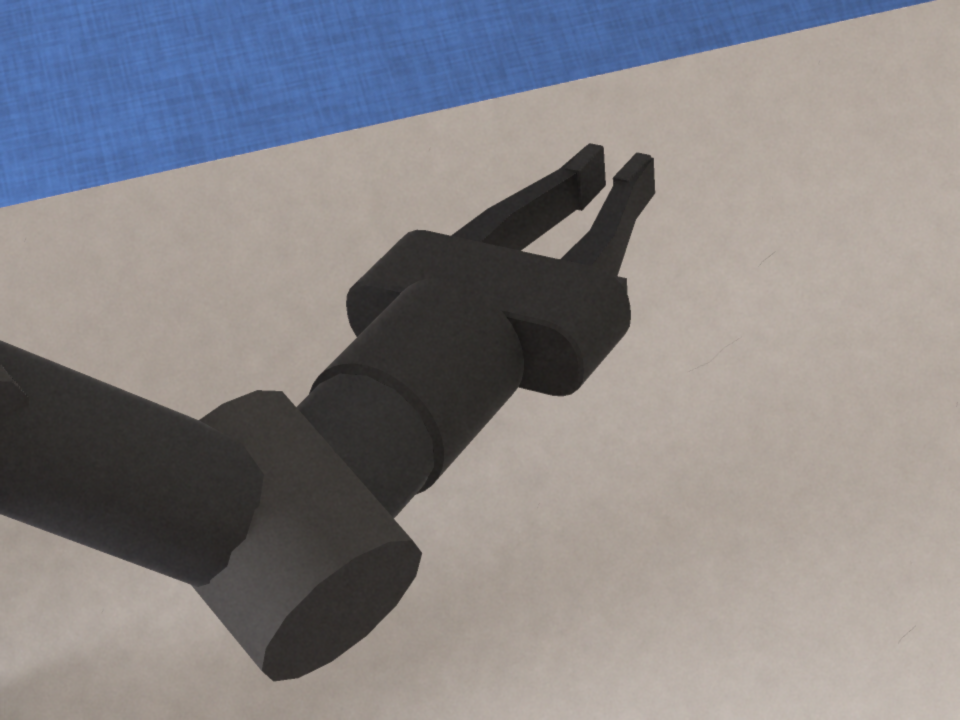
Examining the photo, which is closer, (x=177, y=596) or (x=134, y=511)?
(x=134, y=511)

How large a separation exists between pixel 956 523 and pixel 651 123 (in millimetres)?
277

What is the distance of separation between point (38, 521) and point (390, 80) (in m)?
1.517

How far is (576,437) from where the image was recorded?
1292 mm

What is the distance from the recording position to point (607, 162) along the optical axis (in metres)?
1.372

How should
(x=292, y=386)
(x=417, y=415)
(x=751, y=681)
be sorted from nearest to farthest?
(x=417, y=415) < (x=751, y=681) < (x=292, y=386)

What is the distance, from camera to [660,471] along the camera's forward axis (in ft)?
4.208

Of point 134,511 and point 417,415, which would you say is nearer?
point 134,511

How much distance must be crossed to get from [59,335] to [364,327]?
0.275 m

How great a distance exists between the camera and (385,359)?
1.016 metres

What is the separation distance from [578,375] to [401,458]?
9.9 centimetres

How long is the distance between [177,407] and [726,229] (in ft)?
0.986

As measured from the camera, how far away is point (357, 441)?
38.75 inches

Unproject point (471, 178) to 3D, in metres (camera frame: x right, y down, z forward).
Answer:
(-0.005, -0.096, 1.368)

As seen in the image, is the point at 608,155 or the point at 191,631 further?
the point at 608,155

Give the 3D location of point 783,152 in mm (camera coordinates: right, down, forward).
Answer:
(162, -111, 1375)

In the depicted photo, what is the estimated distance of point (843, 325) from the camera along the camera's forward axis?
4.339 feet

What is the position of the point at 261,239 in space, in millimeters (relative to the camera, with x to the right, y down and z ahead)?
(-114, -63, 1350)

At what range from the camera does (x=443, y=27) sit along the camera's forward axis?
95.85 inches

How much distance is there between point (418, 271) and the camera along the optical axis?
1.092 m

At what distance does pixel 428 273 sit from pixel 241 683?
0.830 ft

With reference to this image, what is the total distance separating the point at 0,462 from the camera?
90.0cm

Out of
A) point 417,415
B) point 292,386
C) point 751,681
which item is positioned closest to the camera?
point 417,415
